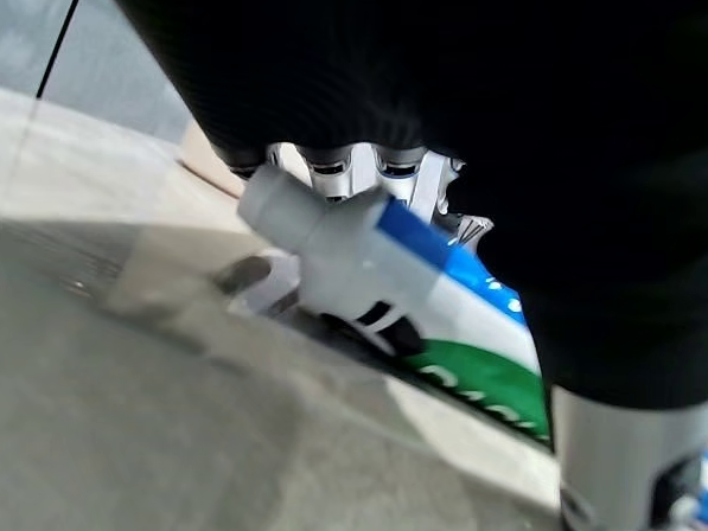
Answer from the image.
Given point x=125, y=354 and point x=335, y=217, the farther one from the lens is point x=335, y=217.
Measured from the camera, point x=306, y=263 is 10.6 cm away.
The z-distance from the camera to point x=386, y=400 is 10.4 cm.
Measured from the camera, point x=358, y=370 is 11.0 cm away.
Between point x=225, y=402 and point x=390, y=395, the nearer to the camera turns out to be point x=225, y=402.
